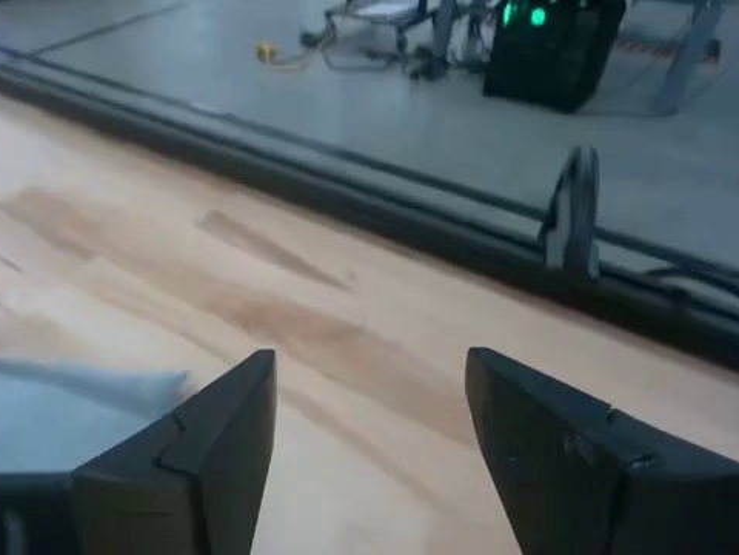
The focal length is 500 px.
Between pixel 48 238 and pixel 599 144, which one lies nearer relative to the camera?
pixel 48 238

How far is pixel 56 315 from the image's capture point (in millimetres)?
224

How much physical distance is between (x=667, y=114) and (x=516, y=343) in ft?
8.80

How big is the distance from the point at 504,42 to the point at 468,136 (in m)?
0.55

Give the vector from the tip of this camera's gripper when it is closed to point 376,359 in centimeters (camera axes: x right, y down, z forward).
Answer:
(0.2, 1.7, 11.0)

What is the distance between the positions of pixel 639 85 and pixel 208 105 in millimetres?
2168

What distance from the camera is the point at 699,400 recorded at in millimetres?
217

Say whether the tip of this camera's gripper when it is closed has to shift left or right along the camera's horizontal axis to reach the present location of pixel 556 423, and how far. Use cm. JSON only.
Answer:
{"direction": "right", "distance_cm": 2.7}

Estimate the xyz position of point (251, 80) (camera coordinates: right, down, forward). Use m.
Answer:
(-0.620, -1.029, 2.578)

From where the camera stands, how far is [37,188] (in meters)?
0.30

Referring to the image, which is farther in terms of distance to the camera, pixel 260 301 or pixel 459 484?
pixel 260 301

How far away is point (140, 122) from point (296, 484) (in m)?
0.28

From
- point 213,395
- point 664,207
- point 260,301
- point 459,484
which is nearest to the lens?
point 213,395

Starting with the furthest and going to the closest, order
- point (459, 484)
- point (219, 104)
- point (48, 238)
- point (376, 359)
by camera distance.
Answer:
1. point (219, 104)
2. point (48, 238)
3. point (376, 359)
4. point (459, 484)

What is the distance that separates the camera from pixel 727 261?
1.65 m

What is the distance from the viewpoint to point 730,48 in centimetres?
312.8

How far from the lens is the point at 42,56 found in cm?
276.5

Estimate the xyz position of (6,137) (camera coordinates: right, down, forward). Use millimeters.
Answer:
(-267, -103, 343)

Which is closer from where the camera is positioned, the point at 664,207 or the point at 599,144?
the point at 664,207

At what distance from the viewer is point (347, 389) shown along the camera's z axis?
0.678 feet

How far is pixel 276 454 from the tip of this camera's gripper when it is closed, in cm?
9.4

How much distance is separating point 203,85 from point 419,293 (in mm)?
2642

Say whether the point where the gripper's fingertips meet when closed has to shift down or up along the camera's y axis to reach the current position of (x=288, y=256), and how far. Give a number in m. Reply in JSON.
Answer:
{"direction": "up", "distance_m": 0.030}

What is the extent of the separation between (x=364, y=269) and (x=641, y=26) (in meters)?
3.02

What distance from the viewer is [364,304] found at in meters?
0.24

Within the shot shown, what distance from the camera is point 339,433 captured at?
0.628 ft

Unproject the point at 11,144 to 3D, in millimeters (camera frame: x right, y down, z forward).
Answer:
(-258, -96, 336)
